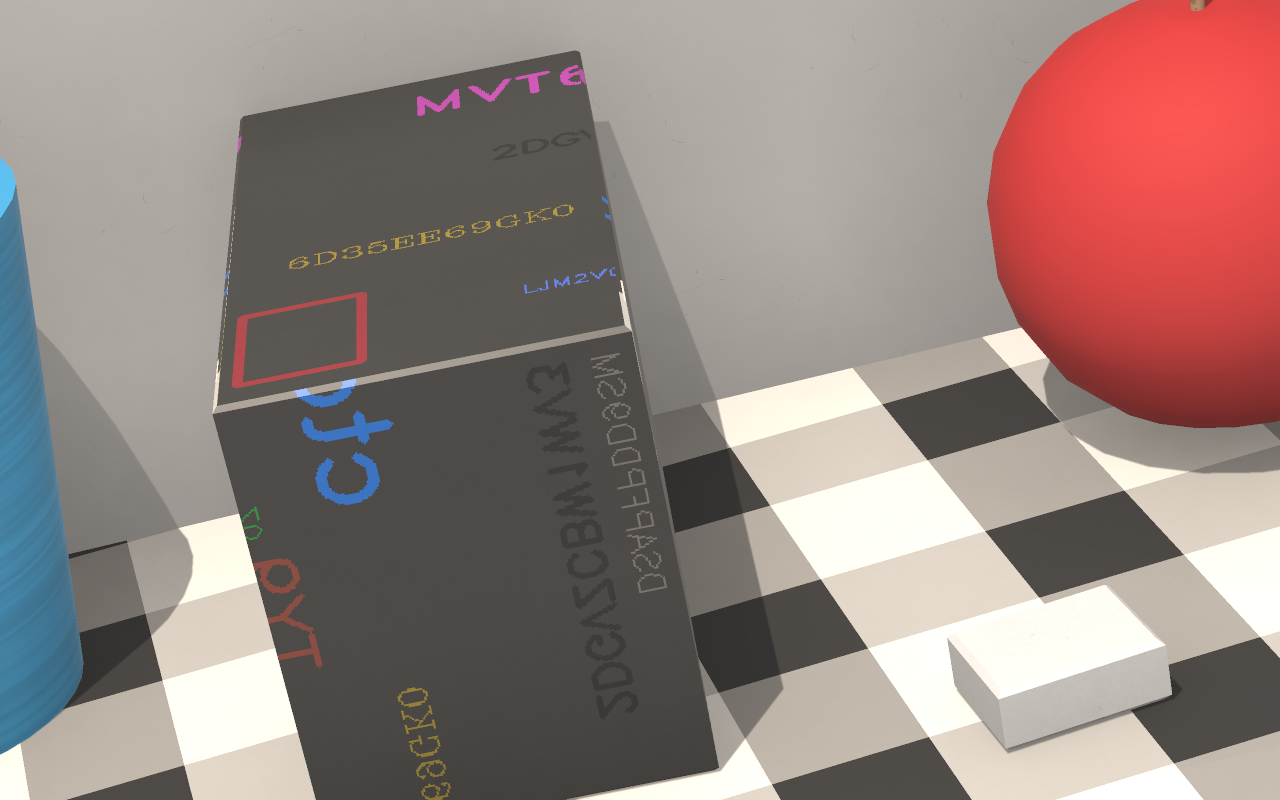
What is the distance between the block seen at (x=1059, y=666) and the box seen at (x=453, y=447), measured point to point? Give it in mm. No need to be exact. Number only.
100
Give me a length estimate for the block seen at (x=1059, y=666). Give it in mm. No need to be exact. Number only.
32
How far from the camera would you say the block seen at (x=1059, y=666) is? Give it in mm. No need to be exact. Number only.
496
